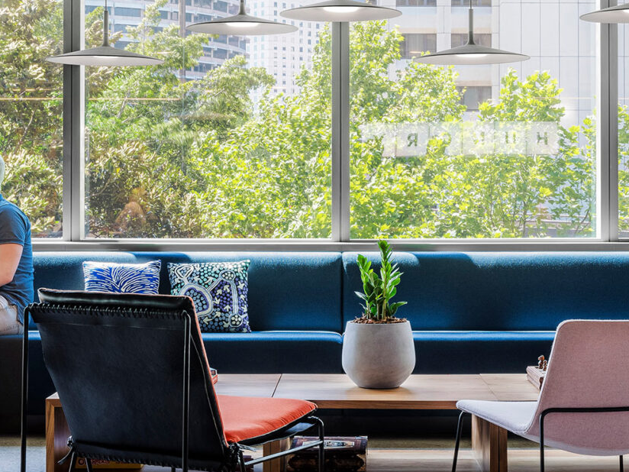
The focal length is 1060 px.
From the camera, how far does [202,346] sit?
3.12 meters

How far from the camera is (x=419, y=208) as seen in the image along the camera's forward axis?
6.93 m

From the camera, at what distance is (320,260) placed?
628 centimetres

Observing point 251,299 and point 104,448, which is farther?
point 251,299

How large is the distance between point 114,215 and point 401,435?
2.60 meters

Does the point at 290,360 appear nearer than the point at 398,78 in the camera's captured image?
Yes

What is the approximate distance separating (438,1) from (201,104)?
1.70 metres

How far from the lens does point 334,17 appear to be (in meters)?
4.81

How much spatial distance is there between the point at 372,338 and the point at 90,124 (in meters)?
3.48

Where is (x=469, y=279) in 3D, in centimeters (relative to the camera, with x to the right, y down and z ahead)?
(92, 25, 623)

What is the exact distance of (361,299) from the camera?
6144 mm

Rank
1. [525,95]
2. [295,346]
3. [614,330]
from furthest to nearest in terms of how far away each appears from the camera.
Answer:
[525,95]
[295,346]
[614,330]

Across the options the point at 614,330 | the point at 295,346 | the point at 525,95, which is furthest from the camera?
the point at 525,95

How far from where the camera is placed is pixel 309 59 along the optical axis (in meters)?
6.93

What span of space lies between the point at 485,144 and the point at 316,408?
3.47m

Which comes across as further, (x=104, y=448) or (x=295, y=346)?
(x=295, y=346)

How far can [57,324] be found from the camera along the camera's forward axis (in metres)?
3.36

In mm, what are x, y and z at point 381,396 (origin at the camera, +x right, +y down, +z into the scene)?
(257, 609, 4076)

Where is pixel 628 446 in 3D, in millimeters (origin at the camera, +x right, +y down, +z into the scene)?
(1045, 698, 3534)

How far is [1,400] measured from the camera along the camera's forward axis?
5509 mm

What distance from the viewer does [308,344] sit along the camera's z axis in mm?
5647

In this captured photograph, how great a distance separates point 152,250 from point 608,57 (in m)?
3.22

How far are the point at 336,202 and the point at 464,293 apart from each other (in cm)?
115
